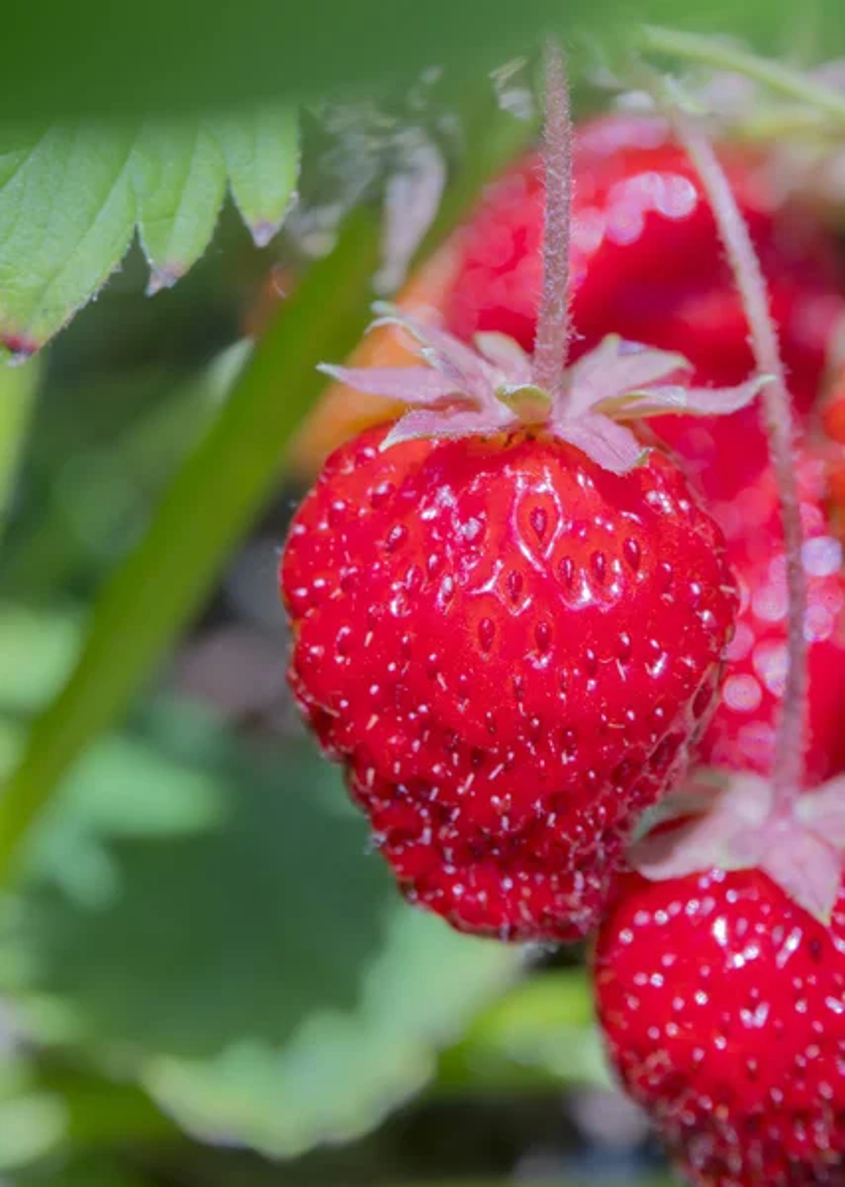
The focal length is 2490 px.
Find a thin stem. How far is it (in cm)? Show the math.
Location: (774, 442)
Edge pixels: (661, 91), (792, 798)
Apparent size = √((792 - 661)² + (798 - 91)²) = 719 px
True size ≈ 3.9 cm
Depth = focal length × true size / apparent size = 2490 × 3.9 / 719 = 13.5 cm
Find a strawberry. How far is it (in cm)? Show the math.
Location: (507, 628)
Edge pixels: (501, 936), (513, 343)
Apparent size = √((513 - 501)² + (936 - 343)²) = 593 px
True size ≈ 3.0 cm
Depth = focal length × true size / apparent size = 2490 × 3.0 / 593 = 12.6 cm
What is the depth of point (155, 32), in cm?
8.0
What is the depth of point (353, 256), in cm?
16.2
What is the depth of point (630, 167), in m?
0.181
